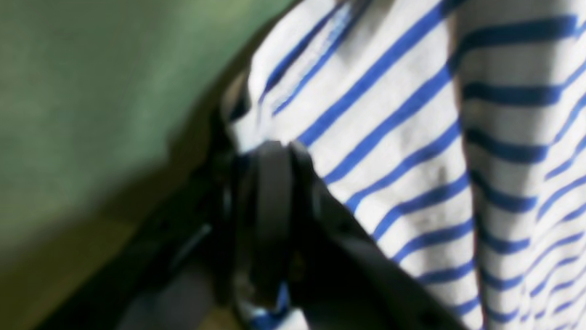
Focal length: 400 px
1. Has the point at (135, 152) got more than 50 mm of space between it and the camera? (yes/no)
Yes
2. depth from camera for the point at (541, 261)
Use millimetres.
Around 213 mm
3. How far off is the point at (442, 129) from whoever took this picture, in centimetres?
Around 16.9 cm
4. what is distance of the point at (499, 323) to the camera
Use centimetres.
Around 19.6 cm
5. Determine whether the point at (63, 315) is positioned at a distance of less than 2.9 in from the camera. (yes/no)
Yes
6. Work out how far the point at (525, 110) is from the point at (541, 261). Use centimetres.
Around 9.2 cm
